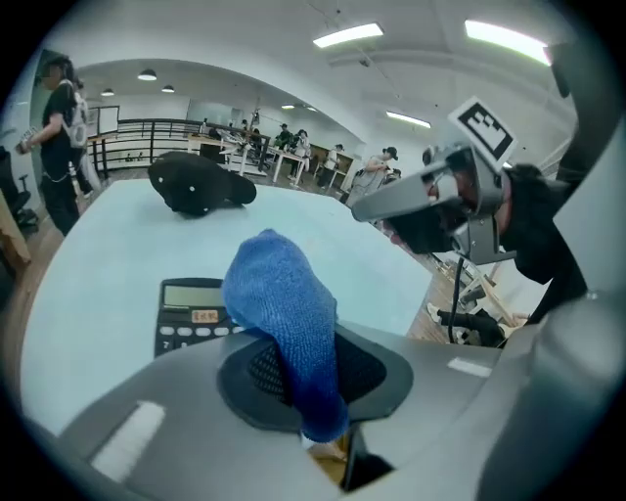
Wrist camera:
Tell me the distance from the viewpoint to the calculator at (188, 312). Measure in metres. 0.14
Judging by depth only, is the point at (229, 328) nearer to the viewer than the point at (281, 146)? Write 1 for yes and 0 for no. 1
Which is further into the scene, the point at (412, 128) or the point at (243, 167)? point at (412, 128)
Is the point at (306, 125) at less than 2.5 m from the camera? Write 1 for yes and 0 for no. 0
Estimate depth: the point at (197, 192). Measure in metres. 0.26
